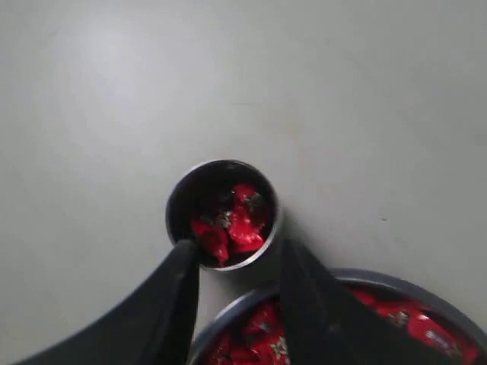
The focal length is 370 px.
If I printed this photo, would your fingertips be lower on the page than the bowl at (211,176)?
Yes.
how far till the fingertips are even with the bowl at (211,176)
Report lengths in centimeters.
Estimated 12.0 cm.
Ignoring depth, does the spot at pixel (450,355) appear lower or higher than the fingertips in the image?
The spot at pixel (450,355) is lower in the image.
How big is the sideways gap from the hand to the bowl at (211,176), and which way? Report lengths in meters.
My estimate is 0.017 m to the left.
